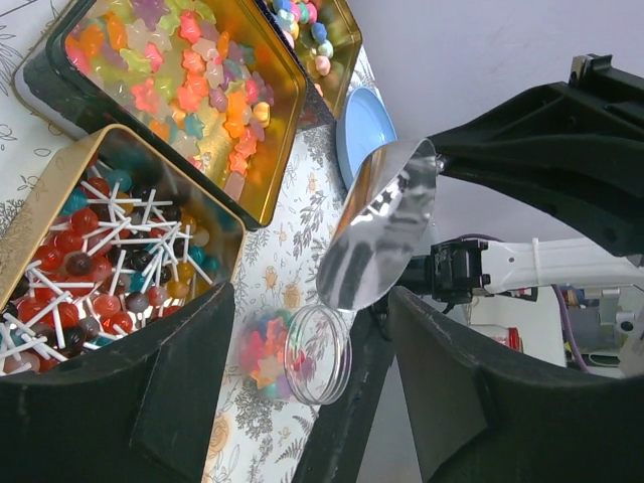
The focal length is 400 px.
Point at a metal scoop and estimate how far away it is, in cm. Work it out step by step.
Pixel: (389, 200)
Edge pixels: (347, 309), (415, 141)
Size in pixels = √((415 − 347)² + (309 − 141)²) = 181 px
True size ≈ 9.3 cm
Depth = focal length × true size ÷ size in pixels = 400 × 9.3 ÷ 181 = 20.6 cm
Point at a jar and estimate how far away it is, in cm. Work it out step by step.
Pixel: (296, 356)
Edge pixels: (295, 313), (295, 399)
Size in pixels = 399 − 313 = 86 px
True size ≈ 7.2 cm
Depth = focal length × true size ÷ size in pixels = 400 × 7.2 ÷ 86 = 33.5 cm
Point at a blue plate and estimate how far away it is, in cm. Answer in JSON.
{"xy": [365, 128], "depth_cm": 59.7}
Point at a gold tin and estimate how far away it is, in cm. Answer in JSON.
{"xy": [122, 150], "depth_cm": 23.0}
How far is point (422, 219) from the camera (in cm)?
22.5
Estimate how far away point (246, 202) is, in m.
0.330
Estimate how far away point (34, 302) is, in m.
0.196
